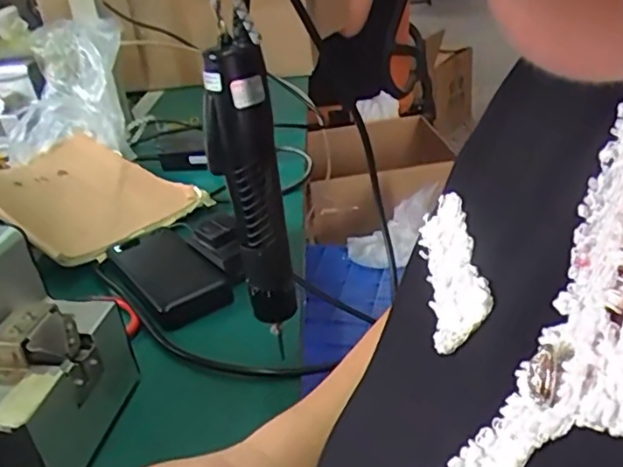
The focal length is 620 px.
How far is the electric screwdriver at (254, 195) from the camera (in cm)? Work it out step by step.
Edge pixels: (225, 33), (263, 322)
Real size across the view ≈ 20.4 cm
Size in pixels = √((263 − 225)² + (322 − 33)²) = 291 px
Distance from the camera = focal length × real size / size in pixels = 620 × 20.4 / 291 = 43.5 cm
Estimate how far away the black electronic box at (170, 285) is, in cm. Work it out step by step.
Edge pixels: (141, 236), (208, 314)
Real size across the view ≈ 10.4 cm
Size in pixels = √((208 − 141)² + (314 − 236)²) = 103 px
Distance from the camera = focal length × real size / size in pixels = 620 × 10.4 / 103 = 62.6 cm
